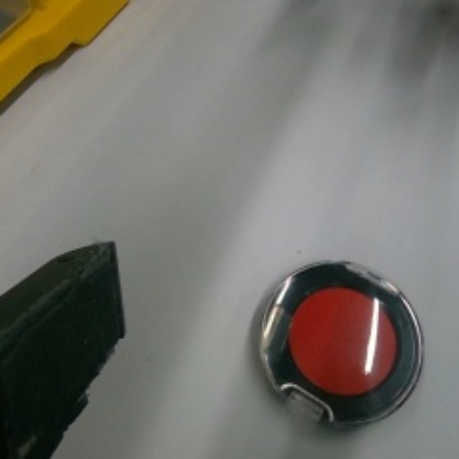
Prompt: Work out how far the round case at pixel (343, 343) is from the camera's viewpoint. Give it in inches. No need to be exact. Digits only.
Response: 6

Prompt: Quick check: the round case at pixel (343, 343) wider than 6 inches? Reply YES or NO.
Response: NO

